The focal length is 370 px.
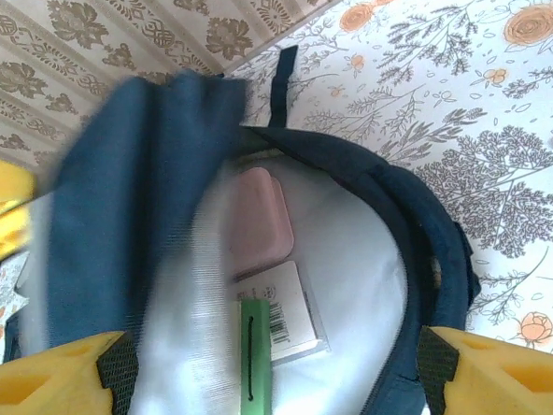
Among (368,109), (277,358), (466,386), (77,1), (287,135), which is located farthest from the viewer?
(77,1)

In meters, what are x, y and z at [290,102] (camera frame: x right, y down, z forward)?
(0.017, -0.125, 0.434)

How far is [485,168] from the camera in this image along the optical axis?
29.1cm

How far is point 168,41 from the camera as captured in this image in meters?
0.51

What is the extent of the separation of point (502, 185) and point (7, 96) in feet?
2.16

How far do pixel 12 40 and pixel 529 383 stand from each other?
621 millimetres

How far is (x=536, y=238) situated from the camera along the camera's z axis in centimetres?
25.6

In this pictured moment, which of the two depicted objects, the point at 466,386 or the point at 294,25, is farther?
the point at 294,25

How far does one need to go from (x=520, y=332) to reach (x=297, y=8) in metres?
0.45

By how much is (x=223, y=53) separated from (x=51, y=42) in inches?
9.09

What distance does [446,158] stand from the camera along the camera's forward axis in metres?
0.31

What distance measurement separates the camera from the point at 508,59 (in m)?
0.31

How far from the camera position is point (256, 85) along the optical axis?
1.575 ft

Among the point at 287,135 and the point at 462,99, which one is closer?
the point at 287,135

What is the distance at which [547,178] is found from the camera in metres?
0.27

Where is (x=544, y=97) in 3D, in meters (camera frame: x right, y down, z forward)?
(0.210, -0.086, 0.286)

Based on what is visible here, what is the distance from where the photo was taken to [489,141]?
296mm
